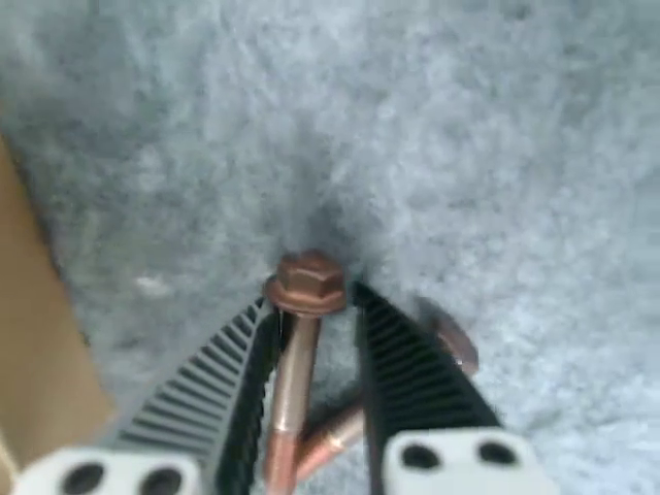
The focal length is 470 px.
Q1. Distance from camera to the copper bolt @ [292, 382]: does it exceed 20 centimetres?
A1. Nope

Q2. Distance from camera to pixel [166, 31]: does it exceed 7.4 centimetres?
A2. Yep

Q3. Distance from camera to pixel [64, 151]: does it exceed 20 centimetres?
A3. Nope

